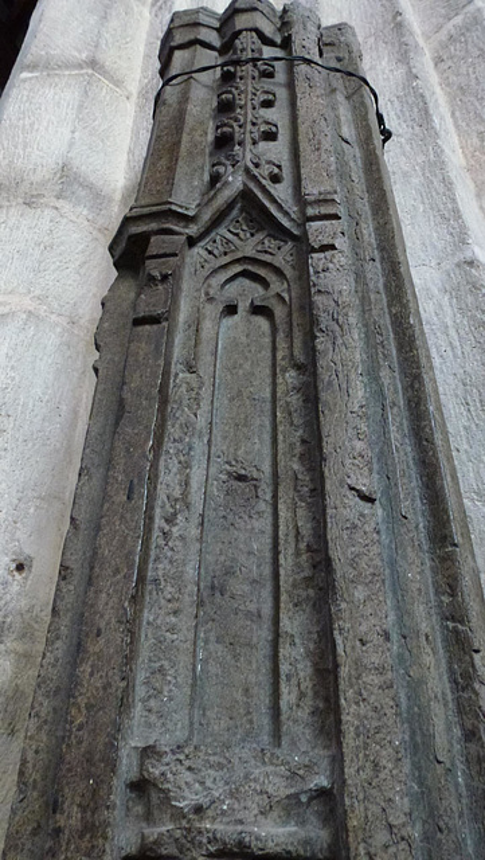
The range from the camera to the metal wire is 1.54 metres.
